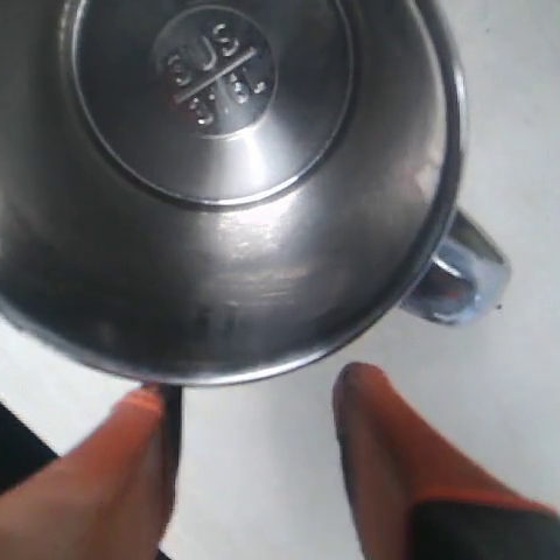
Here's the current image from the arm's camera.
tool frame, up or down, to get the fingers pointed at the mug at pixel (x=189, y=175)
up
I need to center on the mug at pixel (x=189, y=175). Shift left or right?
left
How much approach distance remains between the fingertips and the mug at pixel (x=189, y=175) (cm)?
about 6.1cm
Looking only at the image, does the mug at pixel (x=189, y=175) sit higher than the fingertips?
yes
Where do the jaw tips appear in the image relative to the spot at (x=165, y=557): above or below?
above
